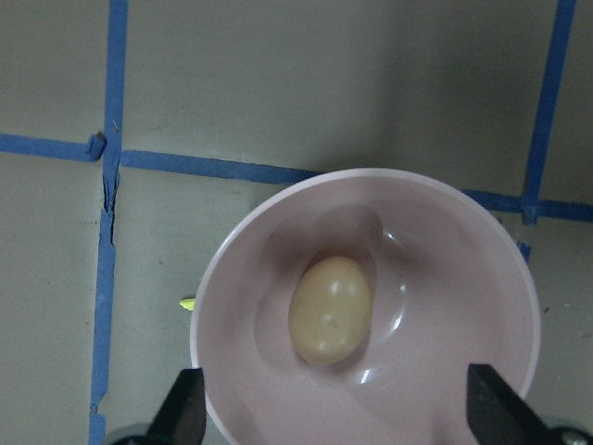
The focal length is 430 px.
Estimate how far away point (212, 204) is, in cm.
24.2
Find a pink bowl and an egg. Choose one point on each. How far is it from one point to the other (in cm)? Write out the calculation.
Pink bowl: at (456, 298), depth ≈ 22.0 cm
Egg: at (330, 310), depth ≈ 20.8 cm
Gap in the image plane ≈ 6.5 cm
Depth gap = 22.0 − 20.8 = 1.2 cm
Distance = √(gap in the image plane² + depth gap²) = √(6.5² + 1.2²) = 6.6 cm
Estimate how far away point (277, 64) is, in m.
0.230
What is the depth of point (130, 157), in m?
0.237
